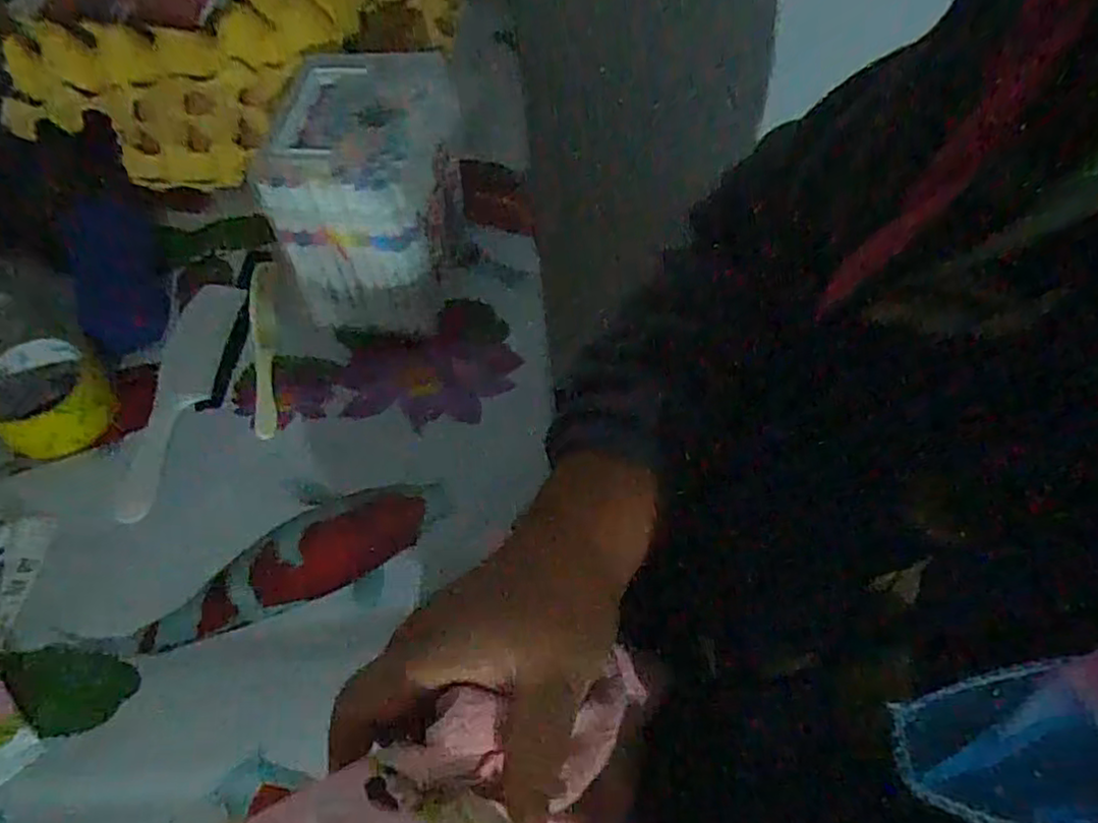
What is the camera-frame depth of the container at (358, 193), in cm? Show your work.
Opposite edges: (358, 53), (356, 332)
Real span parallel to the image plane ≈ 21.4 cm
Span in the image = √((358 − 356)² + (332 − 53)²) = 279 px
Focal length ≈ 690 px
Distance = focal length × real span / span in the image = 690 × 21.4 / 279 = 52.9 cm
